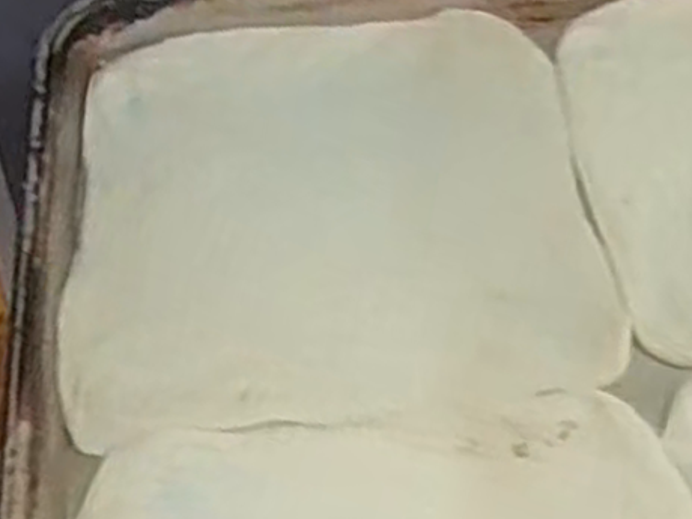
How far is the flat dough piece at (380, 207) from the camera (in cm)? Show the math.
Endpoints: (58, 326), (631, 326)
Actual size: about 22.2 cm
Apparent size = 631 - 58 = 573 px
Focal length: about 1100 px
Depth = focal length * actual size / apparent size = 1100 * 22.2 / 573 = 42.6 cm
